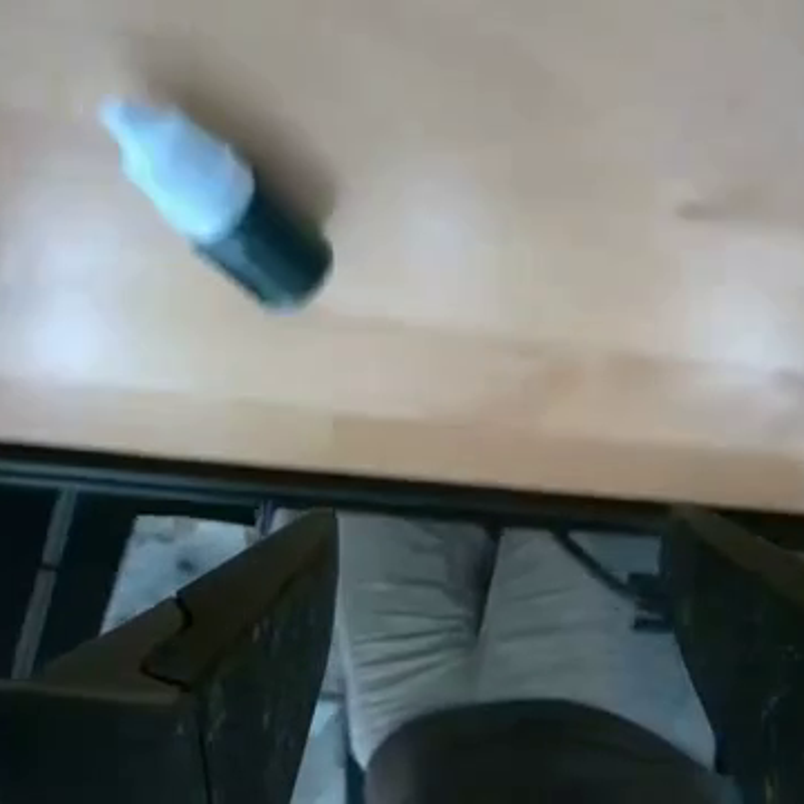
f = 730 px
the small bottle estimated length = 51 mm
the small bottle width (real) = 18 mm
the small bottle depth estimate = 128 mm
